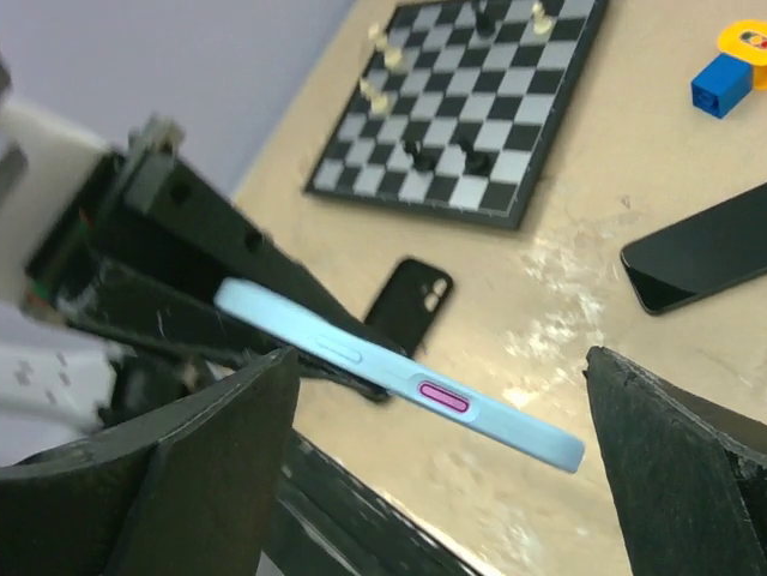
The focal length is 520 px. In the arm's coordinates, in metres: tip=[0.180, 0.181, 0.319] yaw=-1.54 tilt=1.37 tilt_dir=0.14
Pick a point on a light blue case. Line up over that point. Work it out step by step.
Light blue case: pixel (245, 300)
Spot straight below the gripper: (490, 421)
Error right in the image ≈ -0.071 m
Error up in the image ≈ 0.041 m
Image right, in the arm's axes = (cos(yaw), sin(yaw)) = (cos(-1.54), sin(-1.54)) = (0.031, -1.000)
Image up, in the arm's axes = (-sin(yaw), cos(yaw)) = (1.000, 0.031)
Move = error right × image right + error up × image up = -0.071 × (0.031, -1.000) + 0.041 × (1.000, 0.031) = (0.039, 0.072) m
Target = tip + move = (0.180, 0.181) + (0.039, 0.072) = (0.219, 0.253) m
Length of the move = √(0.039² + 0.072²) = 0.082 m
Lined up before the move (within 0.02 m)? 0.082 ≥ 0.02, so no
